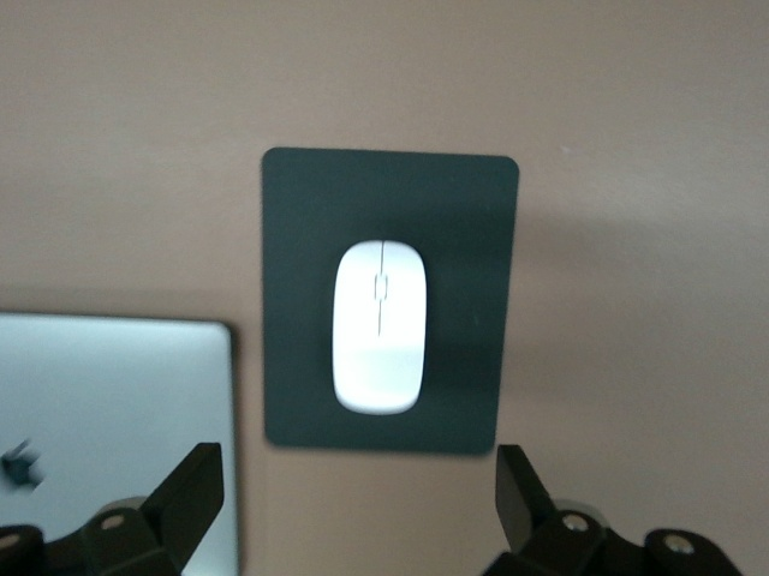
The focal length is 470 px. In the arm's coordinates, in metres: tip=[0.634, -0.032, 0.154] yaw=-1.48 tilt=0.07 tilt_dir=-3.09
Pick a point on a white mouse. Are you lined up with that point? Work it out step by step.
White mouse: pixel (380, 325)
Going straight down, the gripper lands at: (372, 357)
Error right in the image ≈ 0.005 m
Error up in the image ≈ 0.022 m
Image right, in the arm's axes = (cos(yaw), sin(yaw)) = (cos(-1.48), sin(-1.48)) = (0.091, -0.996)
Image up, in the arm's axes = (-sin(yaw), cos(yaw)) = (0.996, 0.091)
Move = error right * image right + error up * image up = 0.005 * (0.091, -0.996) + 0.022 * (0.996, 0.091) = (0.022, -0.003) m
Target = tip + move = (0.634, -0.032) + (0.022, -0.003) = (0.656, -0.035) m
Distance to move = sqrt(0.022^2 + (-0.003)^2) = 0.022 m
Lined up (within 0.02 m)? 0.022 >= 0.02, so no
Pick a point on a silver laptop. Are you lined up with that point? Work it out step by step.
Silver laptop: pixel (109, 385)
Going straight down, the gripper lands at: (372, 357)
Error right in the image ≈ -0.178 m
Error up in the image ≈ -0.019 m
Image right, in the arm's axes = (cos(yaw), sin(yaw)) = (cos(-1.48), sin(-1.48)) = (0.091, -0.996)
Image up, in the arm's axes = (-sin(yaw), cos(yaw)) = (0.996, 0.091)
Move = error right * image right + error up * image up = -0.178 * (0.091, -0.996) + (-0.019) * (0.996, 0.091) = (-0.035, 0.176) m
Target = tip + move = (0.634, -0.032) + (-0.035, 0.176) = (0.599, 0.144) m
Distance to move = sqrt((-0.035)^2 + 0.176^2) = 0.179 m
Lined up (within 0.02 m)? 0.179 >= 0.02, so no
